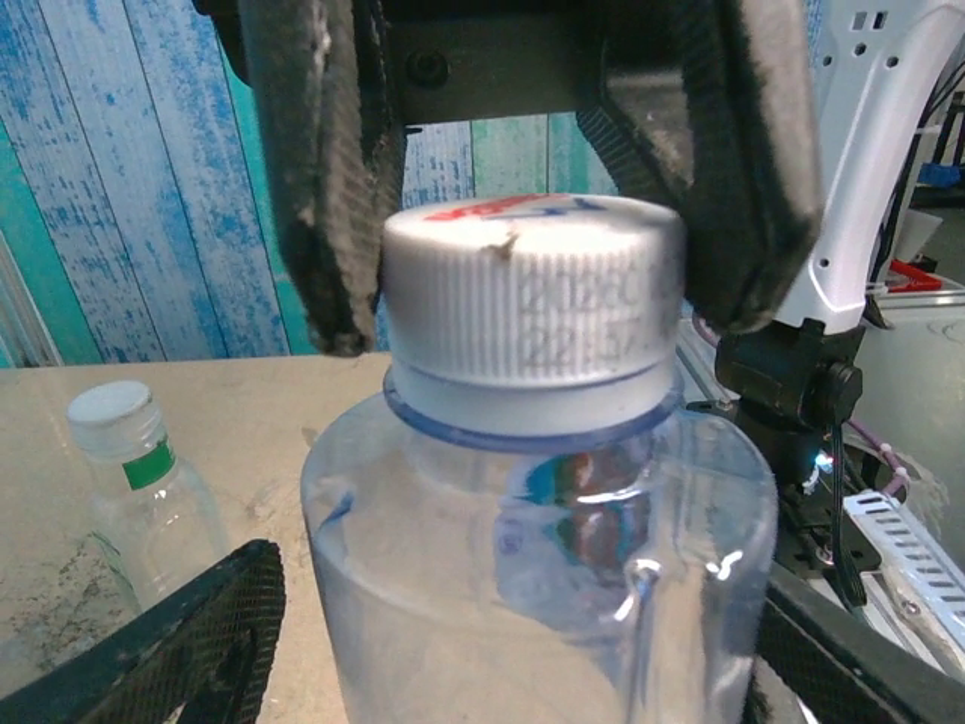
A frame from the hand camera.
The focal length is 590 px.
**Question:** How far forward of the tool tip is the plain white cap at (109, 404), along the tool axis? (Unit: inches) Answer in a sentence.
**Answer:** Only counting the approach direction, the plain white cap at (109, 404) is forward of the fingertip plane by 7.2 in.

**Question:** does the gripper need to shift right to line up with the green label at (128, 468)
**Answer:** No

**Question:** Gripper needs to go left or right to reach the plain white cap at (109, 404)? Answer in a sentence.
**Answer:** The lateral correction needed for the plain white cap at (109, 404) is to the left.

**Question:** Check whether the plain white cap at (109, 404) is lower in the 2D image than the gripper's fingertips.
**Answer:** No.

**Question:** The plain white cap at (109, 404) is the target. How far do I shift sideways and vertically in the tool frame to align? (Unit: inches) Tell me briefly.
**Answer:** The gripper should go 7.6 in left and 3.2 in down.

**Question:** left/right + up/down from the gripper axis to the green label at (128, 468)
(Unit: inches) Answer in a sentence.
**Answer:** It's 7.3 in left and 4.5 in down in the gripper's frame.

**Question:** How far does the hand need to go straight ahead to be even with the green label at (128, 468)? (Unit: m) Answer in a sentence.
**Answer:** Ignoring sideways offset, the green label at (128, 468) is ahead of the fingertips along the approach axis by 0.174 m.

